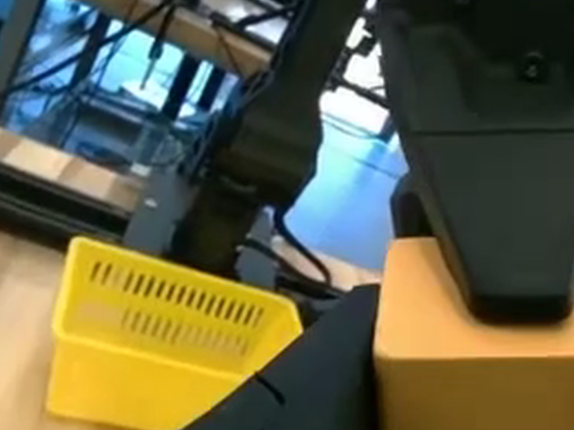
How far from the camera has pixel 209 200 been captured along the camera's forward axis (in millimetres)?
570

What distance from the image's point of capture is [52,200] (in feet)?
2.003

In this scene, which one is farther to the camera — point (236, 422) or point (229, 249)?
point (229, 249)

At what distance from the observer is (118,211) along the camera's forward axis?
2.073 feet

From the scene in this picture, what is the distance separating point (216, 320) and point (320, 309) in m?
0.124

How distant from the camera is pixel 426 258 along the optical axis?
0.327ft

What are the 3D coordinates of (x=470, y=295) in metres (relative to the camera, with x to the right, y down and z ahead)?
(0.022, 0.010, 0.085)

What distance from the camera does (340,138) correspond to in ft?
13.652

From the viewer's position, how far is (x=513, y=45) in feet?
0.405

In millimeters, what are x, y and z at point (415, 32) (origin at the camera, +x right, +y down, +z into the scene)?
(23, -33, 127)

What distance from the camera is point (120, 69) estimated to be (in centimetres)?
312.7

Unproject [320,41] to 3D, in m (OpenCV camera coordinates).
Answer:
(0.025, -0.125, 0.516)

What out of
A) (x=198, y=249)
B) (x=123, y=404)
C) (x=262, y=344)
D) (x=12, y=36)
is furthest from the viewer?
(x=12, y=36)

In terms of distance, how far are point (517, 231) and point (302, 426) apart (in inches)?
1.59

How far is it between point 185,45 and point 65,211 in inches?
49.07

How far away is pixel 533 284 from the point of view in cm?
8.3

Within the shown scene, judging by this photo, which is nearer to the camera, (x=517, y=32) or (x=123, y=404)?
(x=517, y=32)

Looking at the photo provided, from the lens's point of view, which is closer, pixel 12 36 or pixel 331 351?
pixel 331 351

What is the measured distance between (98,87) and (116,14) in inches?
50.20

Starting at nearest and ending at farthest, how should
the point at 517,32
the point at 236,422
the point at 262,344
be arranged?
the point at 236,422 < the point at 517,32 < the point at 262,344

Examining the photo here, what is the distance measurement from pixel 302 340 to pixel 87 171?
0.658 meters

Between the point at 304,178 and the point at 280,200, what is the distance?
0.029 metres

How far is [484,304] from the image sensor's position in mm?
83
